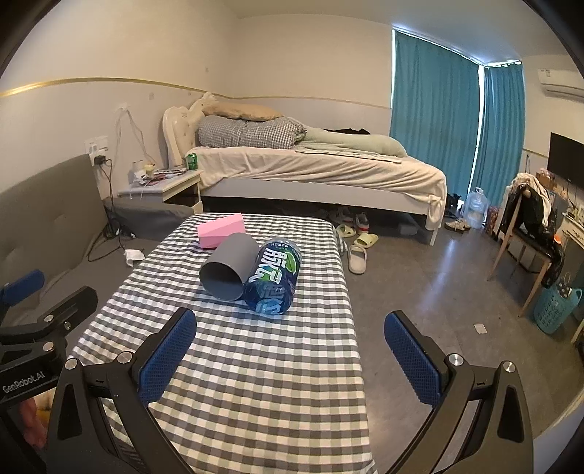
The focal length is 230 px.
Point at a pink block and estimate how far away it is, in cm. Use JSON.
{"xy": [214, 232], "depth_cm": 42.4}
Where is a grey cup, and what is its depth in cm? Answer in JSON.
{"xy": [230, 265], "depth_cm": 29.4}
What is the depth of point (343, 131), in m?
2.39
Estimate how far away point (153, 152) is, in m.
1.31
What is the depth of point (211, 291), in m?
0.32
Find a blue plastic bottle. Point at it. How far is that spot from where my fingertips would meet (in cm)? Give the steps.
Where the fingertips would meet: at (293, 306), depth ≈ 12.9 cm
Blue plastic bottle: at (268, 292), depth ≈ 28.1 cm
Forward = object depth − fingertip depth = 28.1 − 12.9 = 15.2 cm
Right of the fingertips ≈ -3.0 cm
Down from the fingertips ≈ 2.4 cm
Straight-line distance = √(forward² + right² + down²) = √(15.2² + (-3.0)² + 2.4²) = 15.7 cm
